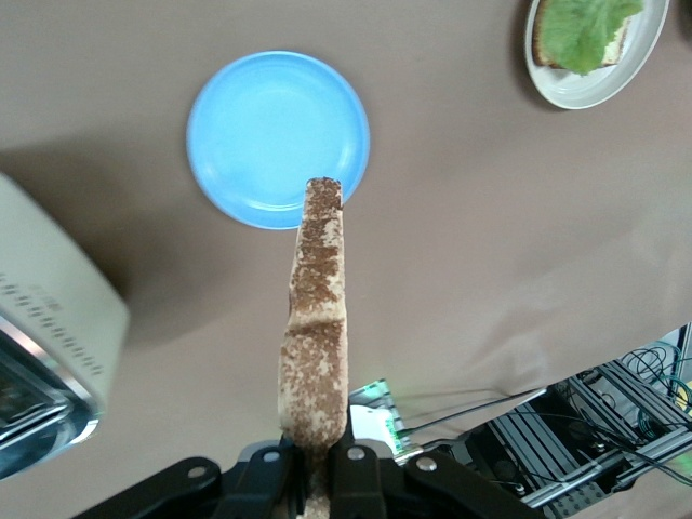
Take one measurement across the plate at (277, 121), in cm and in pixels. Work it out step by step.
Actual span ≈ 20.0 cm
Opposite edges: (197, 181), (356, 95)
Span in pixels = √((356 - 197)² + (181 - 95)²) = 181 px
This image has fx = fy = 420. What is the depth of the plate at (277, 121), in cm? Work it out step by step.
Depth = focal length · actual span / span in pixels = 420 · 20.0 / 181 = 46.4 cm
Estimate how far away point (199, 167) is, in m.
0.456
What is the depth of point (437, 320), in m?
0.697
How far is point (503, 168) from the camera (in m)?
0.592
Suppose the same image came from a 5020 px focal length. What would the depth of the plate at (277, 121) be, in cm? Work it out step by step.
Depth = focal length · actual span / span in pixels = 5020 · 20.0 / 181 = 554.7 cm
